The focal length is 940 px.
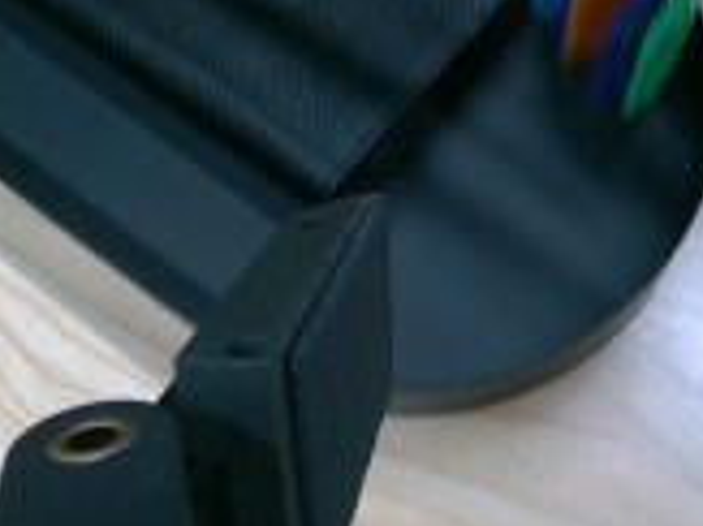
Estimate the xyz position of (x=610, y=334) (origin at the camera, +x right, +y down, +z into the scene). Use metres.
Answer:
(0.063, 0.017, 0.221)

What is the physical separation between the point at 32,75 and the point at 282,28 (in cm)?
7.2

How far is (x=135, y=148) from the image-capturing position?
26.5 centimetres

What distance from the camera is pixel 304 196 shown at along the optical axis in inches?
9.48

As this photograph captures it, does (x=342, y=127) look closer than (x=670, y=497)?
No

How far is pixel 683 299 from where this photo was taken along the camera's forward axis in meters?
0.232

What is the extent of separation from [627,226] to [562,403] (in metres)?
0.050

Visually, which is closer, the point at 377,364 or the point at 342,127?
the point at 377,364

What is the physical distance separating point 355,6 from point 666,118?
0.089m

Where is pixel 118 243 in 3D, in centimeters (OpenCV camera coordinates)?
(-5.7, -0.5, 25.7)

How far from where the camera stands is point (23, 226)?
263 mm

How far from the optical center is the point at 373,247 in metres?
0.099

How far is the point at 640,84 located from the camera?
0.237 m

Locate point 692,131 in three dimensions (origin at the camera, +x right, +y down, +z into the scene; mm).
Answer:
(92, -36, 243)

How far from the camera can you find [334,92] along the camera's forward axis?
0.796ft

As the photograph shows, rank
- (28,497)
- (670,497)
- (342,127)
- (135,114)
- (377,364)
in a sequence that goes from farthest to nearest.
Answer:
1. (135,114)
2. (342,127)
3. (670,497)
4. (377,364)
5. (28,497)

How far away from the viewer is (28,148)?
0.269 meters

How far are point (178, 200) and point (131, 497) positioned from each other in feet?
0.644

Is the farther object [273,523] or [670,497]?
[670,497]

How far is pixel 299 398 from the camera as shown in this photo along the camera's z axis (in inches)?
2.97

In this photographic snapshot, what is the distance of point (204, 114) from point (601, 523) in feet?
0.465

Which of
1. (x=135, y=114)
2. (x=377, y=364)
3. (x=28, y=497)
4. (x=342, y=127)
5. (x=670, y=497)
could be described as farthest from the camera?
(x=135, y=114)

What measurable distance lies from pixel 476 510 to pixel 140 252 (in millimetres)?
107
